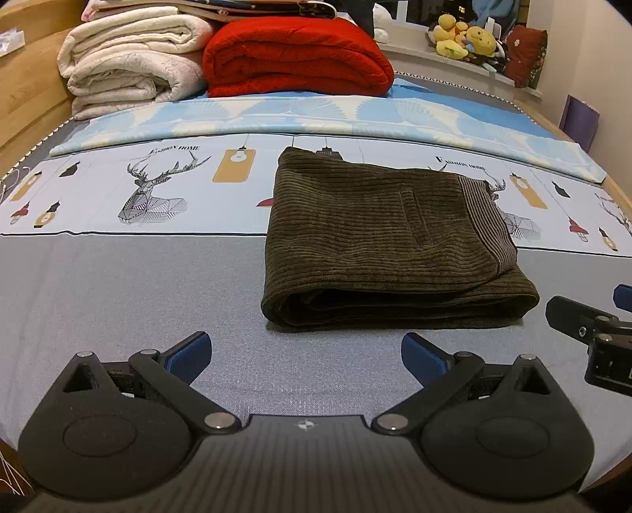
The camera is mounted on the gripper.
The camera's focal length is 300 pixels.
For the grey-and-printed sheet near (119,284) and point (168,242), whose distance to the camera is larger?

point (168,242)

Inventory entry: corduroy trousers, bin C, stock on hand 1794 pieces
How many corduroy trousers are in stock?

1794 pieces

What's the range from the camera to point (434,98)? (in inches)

about 33.7 inches

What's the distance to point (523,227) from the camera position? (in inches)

about 16.6 inches

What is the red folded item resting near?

Next to the folded white bedding

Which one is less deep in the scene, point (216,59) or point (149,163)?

point (149,163)

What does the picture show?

A robot gripper faces a bed with a grey and deer-print sheet, on which a folded brown corduroy garment lies, with folded bedding and plush toys behind.

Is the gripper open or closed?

The gripper is open, with its two fingers apart.

